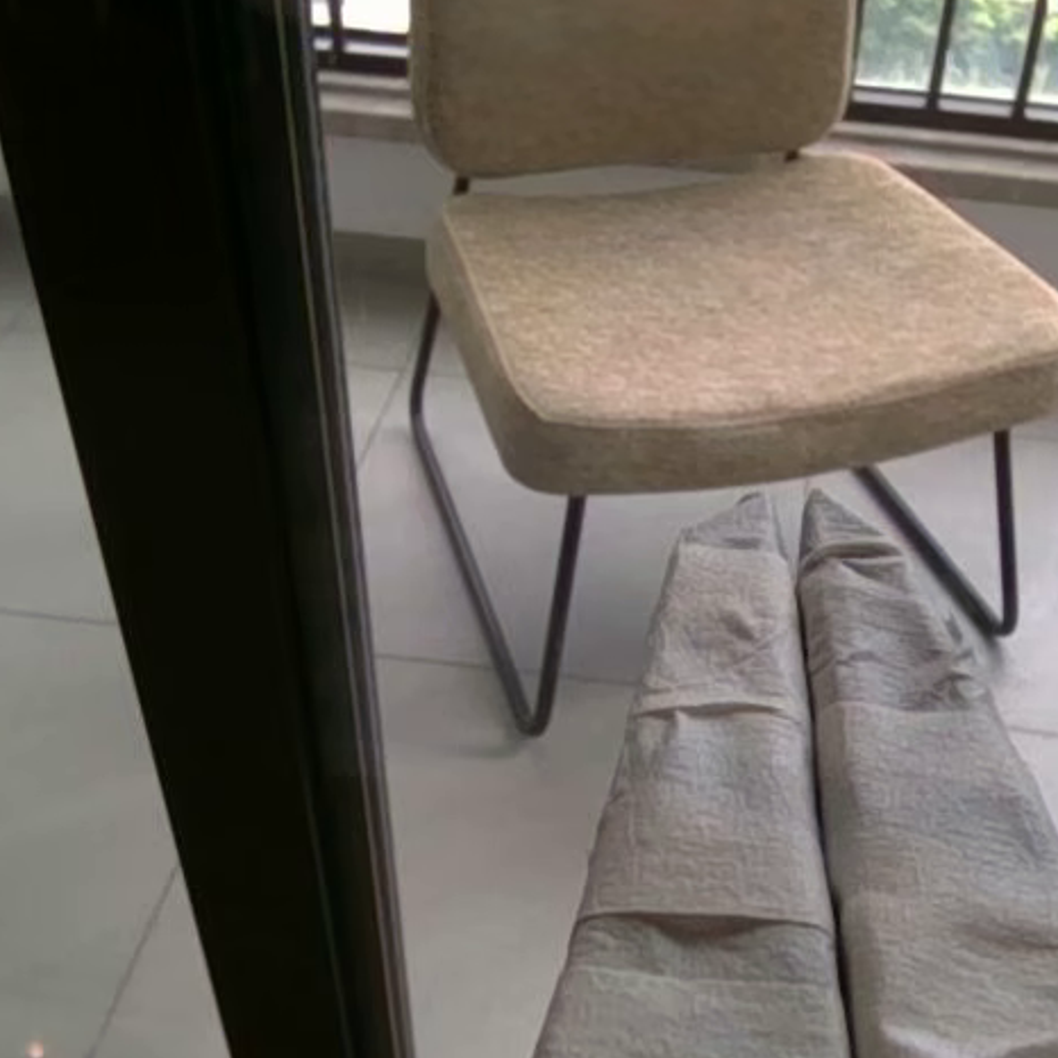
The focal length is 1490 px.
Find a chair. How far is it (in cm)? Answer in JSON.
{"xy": [707, 228], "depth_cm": 170.4}
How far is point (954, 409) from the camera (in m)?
1.494
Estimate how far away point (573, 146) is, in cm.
174.6
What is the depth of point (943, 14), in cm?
207.0
